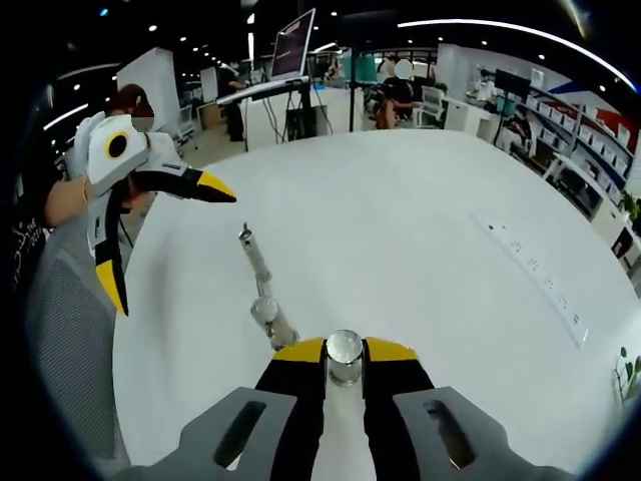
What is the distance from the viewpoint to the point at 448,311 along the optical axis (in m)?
0.186

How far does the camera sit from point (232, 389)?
5.35 inches

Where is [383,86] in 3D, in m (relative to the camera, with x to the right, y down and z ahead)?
(0.411, -1.318, 1.371)

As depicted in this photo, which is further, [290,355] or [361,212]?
[361,212]

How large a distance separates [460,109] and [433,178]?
328.3 centimetres

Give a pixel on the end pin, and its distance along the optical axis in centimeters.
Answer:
(345, 357), 10.1 centimeters

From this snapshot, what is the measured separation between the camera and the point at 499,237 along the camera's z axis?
25.7 centimetres

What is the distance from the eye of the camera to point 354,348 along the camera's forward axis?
106 millimetres

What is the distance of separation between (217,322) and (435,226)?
294 mm

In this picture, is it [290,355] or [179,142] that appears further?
[179,142]

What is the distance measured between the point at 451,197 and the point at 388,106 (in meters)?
1.994

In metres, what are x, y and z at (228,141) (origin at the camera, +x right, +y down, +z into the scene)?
(-1.761, -1.736, 2.949)

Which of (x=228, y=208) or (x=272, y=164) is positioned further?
(x=272, y=164)

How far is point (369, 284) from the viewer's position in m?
0.213

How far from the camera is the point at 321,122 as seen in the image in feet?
6.183

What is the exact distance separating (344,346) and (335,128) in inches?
85.31

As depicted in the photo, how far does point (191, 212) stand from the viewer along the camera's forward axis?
0.315m

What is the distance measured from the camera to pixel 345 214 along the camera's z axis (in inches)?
11.54
